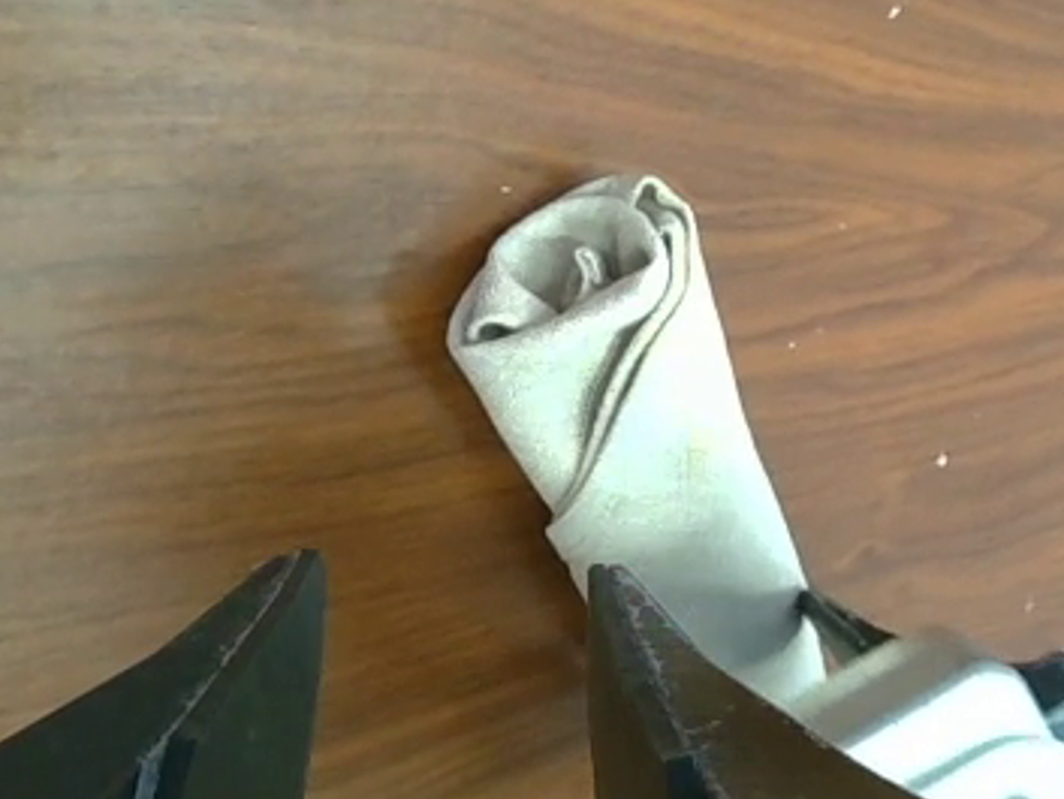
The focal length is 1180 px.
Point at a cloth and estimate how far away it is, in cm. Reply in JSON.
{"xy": [589, 336], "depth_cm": 25.9}
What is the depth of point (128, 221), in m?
0.227
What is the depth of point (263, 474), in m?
0.263
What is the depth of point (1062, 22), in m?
0.374
